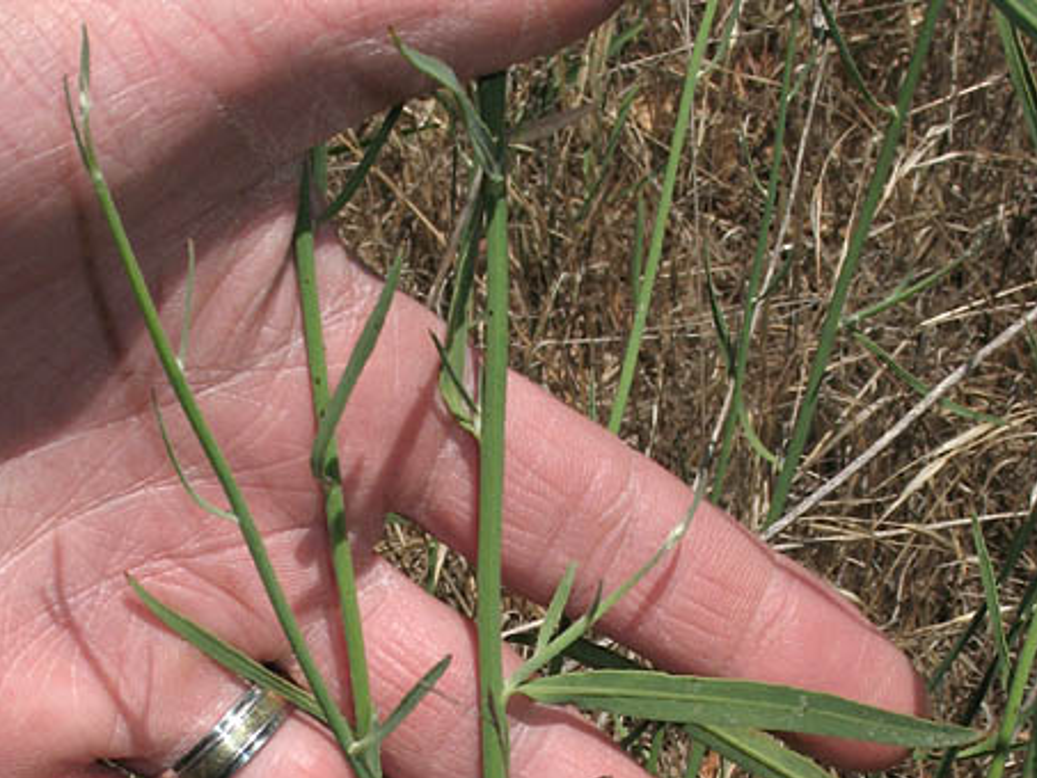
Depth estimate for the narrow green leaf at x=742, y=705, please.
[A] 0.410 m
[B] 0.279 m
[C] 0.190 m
[B]
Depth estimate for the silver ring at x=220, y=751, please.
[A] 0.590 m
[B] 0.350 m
[B]
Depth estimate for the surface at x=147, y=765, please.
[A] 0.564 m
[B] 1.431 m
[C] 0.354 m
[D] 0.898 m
[C]
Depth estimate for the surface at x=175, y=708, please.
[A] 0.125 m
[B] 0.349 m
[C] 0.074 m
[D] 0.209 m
[B]
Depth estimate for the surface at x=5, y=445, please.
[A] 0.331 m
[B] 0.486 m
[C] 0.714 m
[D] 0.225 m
[A]
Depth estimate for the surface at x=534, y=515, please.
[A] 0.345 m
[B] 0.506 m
[A]
